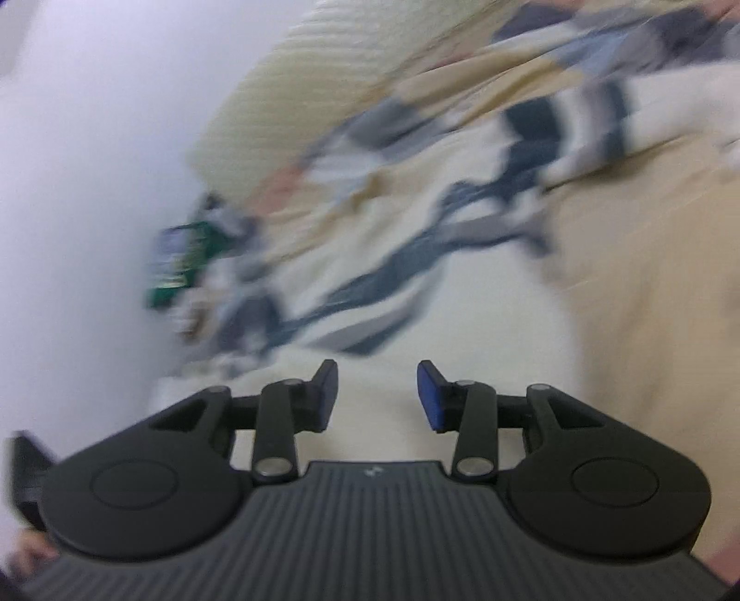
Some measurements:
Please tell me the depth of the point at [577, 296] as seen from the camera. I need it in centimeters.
~25 cm
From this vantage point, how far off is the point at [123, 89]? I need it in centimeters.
~105 cm
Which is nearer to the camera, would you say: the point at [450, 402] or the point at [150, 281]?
the point at [450, 402]
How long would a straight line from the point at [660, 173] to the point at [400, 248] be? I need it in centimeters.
~34 cm
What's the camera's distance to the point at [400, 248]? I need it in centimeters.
~47 cm
